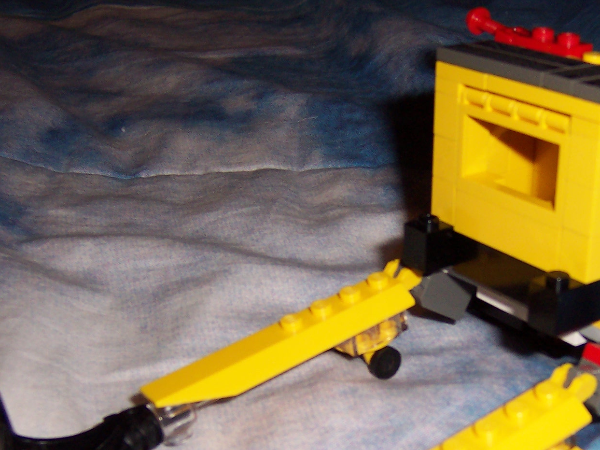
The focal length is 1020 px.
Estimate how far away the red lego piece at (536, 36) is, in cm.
22.6
